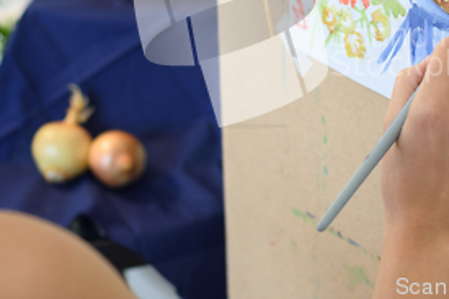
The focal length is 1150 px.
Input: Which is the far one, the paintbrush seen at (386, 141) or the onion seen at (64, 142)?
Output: The onion
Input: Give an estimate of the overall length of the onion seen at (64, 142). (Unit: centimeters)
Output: 12.6 cm
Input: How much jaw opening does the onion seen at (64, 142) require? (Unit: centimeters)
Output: 7.0 cm
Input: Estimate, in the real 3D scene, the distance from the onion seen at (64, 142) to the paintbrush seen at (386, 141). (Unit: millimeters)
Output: 753 mm
